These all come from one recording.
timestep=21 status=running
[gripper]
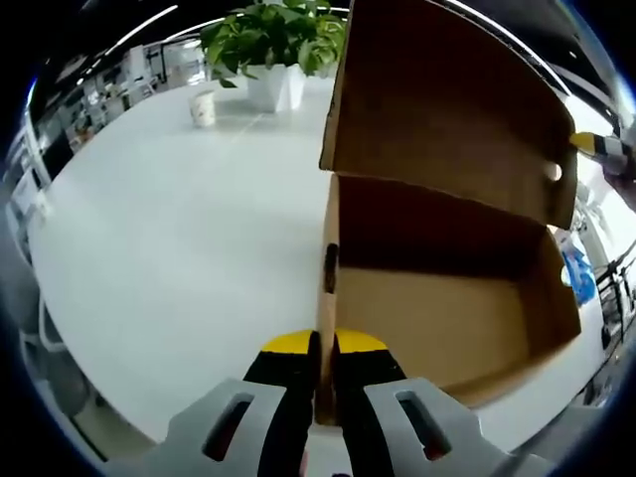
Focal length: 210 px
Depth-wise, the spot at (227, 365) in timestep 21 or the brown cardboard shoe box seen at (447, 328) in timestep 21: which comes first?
the spot at (227, 365) in timestep 21
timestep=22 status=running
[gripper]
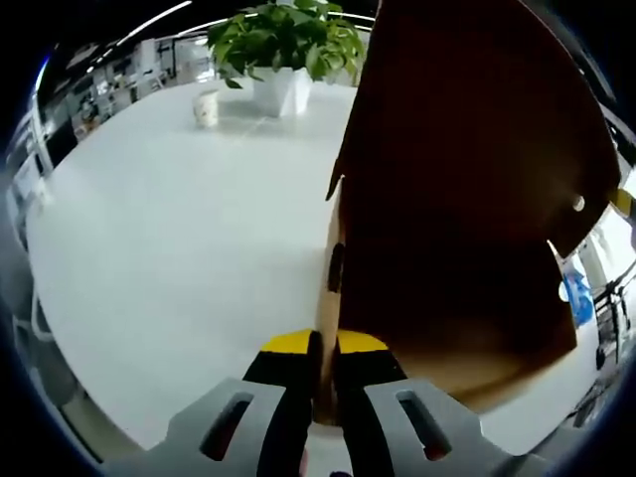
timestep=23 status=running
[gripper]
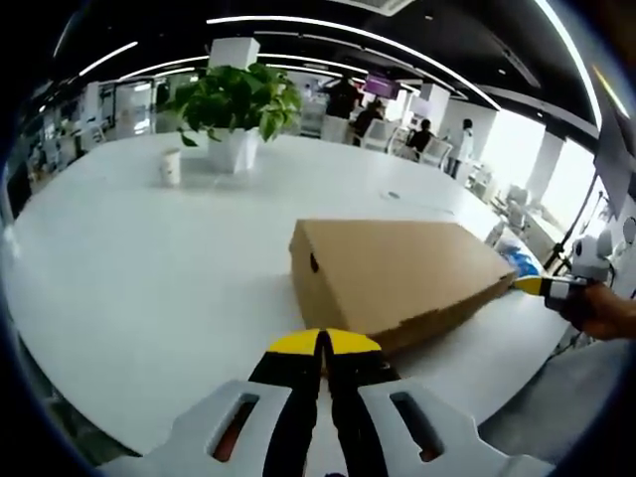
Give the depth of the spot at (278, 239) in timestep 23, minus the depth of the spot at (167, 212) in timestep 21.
11.5 cm
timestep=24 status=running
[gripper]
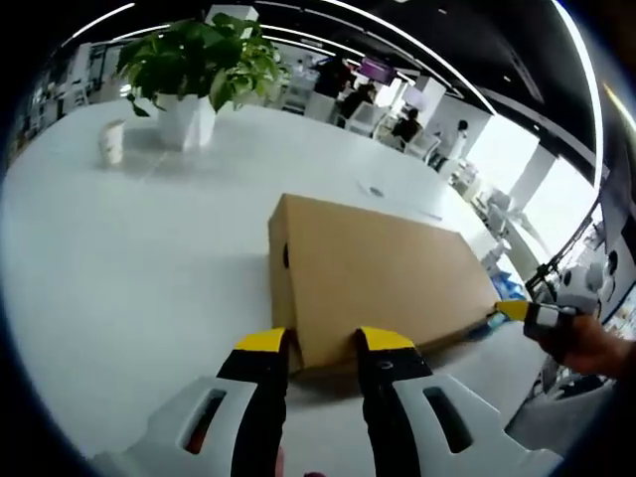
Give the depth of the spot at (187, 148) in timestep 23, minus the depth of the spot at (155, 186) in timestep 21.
38.4 cm
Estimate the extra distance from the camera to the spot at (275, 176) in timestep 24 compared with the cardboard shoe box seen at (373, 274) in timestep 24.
23.8 cm
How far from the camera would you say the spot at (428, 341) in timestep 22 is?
16.0 cm
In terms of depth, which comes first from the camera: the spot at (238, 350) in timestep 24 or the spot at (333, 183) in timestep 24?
the spot at (238, 350) in timestep 24
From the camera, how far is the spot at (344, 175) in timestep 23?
65.0 cm
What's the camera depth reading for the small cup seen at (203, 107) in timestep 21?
34.4 cm
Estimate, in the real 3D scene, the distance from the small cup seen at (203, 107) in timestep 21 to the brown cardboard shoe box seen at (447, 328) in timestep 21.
57.3 cm
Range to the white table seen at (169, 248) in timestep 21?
19.6 cm
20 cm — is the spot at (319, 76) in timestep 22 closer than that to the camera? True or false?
false
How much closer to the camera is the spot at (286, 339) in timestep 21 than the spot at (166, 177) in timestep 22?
16.6 cm
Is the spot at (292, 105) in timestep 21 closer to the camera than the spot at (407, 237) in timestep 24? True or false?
false
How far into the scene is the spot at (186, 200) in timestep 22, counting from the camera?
23.7 cm
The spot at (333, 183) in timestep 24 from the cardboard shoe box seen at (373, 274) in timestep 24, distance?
33.5 cm
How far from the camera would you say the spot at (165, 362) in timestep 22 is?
12.0 cm
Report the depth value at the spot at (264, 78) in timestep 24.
35.4 cm
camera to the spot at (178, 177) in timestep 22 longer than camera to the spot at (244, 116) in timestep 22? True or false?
false
